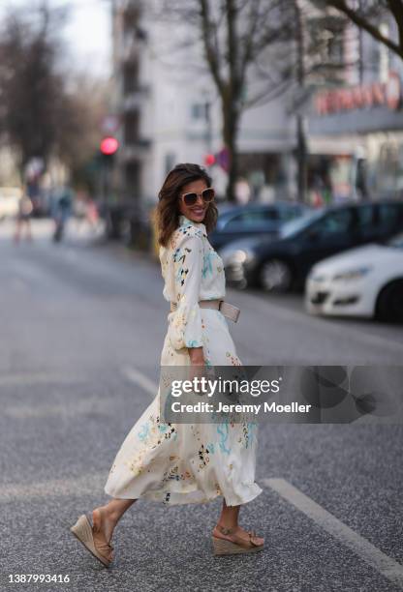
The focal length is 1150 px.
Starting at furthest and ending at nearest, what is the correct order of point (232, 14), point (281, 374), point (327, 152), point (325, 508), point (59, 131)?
point (59, 131), point (327, 152), point (232, 14), point (325, 508), point (281, 374)

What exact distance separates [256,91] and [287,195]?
7165 millimetres

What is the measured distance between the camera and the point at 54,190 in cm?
6925

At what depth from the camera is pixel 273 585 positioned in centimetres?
460

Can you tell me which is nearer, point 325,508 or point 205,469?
point 205,469

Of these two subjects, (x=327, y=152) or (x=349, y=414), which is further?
(x=327, y=152)

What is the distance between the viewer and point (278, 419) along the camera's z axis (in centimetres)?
483

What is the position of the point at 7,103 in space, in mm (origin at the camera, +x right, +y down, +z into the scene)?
(-12484, -12359, 73750)

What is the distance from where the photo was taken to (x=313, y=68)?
24.7m

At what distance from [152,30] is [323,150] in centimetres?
2180

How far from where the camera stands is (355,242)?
63.2ft

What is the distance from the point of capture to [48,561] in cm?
496

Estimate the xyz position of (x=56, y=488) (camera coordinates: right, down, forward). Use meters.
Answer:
(-0.80, 1.06, 6.32)

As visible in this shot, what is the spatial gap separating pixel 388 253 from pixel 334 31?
3557mm

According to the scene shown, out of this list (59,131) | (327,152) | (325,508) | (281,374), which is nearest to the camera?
(281,374)

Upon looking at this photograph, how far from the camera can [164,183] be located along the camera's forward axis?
15.9ft

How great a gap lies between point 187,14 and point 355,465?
21.1 metres

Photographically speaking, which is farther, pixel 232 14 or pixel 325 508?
pixel 232 14

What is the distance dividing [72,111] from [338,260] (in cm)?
6290

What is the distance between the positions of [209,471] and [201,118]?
5867 centimetres

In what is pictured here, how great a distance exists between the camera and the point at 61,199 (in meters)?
39.7

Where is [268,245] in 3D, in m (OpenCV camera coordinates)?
(1.17, -0.88, 19.94)

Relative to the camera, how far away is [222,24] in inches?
1123
